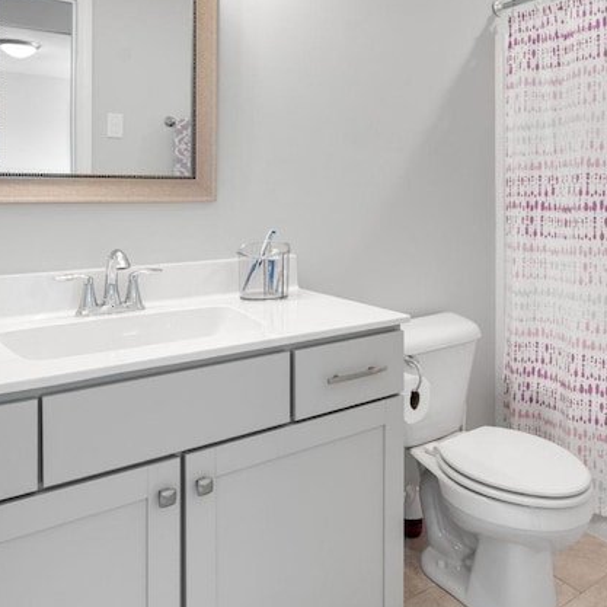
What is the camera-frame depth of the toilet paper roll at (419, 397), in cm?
199.4
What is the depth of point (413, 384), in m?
1.979
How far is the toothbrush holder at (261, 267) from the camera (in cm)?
178.1
